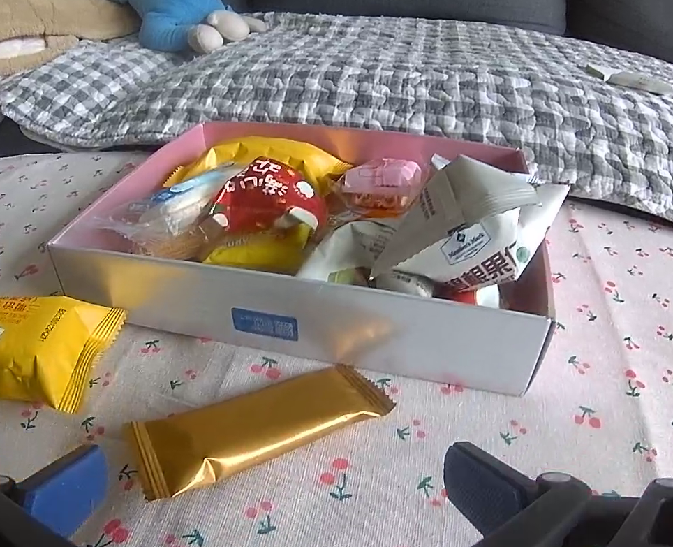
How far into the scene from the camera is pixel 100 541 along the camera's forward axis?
0.160 metres

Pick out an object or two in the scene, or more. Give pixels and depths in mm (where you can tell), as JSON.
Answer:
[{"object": "table", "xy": [664, 355], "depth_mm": 251}, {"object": "box", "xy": [350, 341], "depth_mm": 230}, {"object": "waffle packet", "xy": [15, 355], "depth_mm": 198}, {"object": "bar packet", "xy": [253, 432], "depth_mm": 191}, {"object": "sofa", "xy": [420, 48]}]

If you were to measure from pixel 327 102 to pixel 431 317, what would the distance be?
11.11 inches

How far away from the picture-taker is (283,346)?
241 mm

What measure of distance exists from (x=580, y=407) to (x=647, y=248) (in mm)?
193

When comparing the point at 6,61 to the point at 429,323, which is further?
the point at 6,61

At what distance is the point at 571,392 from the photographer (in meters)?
0.229

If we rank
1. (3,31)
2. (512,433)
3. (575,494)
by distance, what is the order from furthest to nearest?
(3,31) > (512,433) > (575,494)

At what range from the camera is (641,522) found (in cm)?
6.8

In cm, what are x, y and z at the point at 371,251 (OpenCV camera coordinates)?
(1.6, -1.0, 23.6)

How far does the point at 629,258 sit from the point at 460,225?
0.686 ft

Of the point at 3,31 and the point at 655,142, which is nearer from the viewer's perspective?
the point at 655,142

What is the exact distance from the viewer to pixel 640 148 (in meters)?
0.374

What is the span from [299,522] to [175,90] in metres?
0.438

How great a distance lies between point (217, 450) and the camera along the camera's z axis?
181 millimetres

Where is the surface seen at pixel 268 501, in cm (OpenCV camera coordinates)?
(-2.4, 8.5, 18.0)

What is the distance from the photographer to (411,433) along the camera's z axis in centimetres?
20.9

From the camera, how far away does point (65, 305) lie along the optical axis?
0.230 meters
